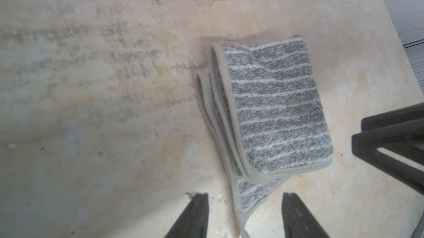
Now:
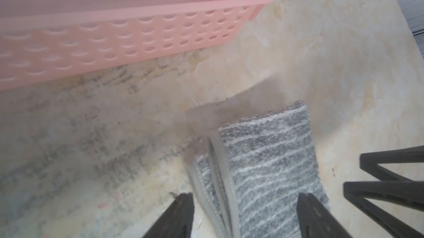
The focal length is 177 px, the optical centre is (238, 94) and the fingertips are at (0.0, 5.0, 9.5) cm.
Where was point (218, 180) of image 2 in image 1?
[218, 84]
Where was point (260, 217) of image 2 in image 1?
[257, 142]
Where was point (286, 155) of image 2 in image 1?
[284, 81]
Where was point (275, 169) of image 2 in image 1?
[272, 89]
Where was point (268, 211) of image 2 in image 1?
[265, 139]
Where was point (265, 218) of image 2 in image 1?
[261, 145]
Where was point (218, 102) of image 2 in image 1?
[230, 38]
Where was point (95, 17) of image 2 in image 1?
out of view
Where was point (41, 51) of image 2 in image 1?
out of view
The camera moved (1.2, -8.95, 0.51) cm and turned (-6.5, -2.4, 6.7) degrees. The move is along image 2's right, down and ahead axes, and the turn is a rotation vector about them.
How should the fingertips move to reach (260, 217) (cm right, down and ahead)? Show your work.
In image 1: (257, 142)
Lens distortion: small
Without the rotation = (257, 142) rotated by (6.5, 2.4, -6.7) degrees = (268, 118)
Shift in y = 118 - 217 = -99 px
Pixels from centre = 118 - 94 = 24 px
Depth = (focal length * move down - pixels from centre * move ahead) / shift = (177 * (-8.95) - 24 * 0.51) / (-99) = (-1584.15 - 12.24) / (-99) = -1596.39 / (-99) = 16.1 cm
Right of the camera ≈ 2.0 cm
Down from the camera ≈ 10.5 cm
Offset = (right, down, depth) - fingertips = (2.0, 10.5, 16.1) - (0.0, 5.0, 9.5) = (2.0, 5.5, 6.6) cm
Is that point where the fingertips would close? no
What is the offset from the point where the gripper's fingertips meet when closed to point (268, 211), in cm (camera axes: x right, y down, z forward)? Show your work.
In image 1: (265, 139)
Lens distortion: small
Without the rotation = (265, 139) rotated by (6.5, 2.4, -6.7) degrees = (276, 115)
Shift in y = 115 - 211 = -96 px
Pixels from centre = 115 - 94 = 21 px
Depth = (focal length * move down - pixels from centre * move ahead) / shift = (177 * (-8.95) - 21 * 0.51) / (-96) = (-1584.15 - 10.71) / (-96) = -1594.86 / (-96) = 16.6 cm
Right of the camera ≈ 2.8 cm
Down from the camera ≈ 10.3 cm
Offset = (right, down, depth) - fingertips = (2.8, 10.3, 16.6) - (0.0, 5.0, 9.5) = (2.8, 5.3, 7.1) cm
Is that point where the fingertips would close? no
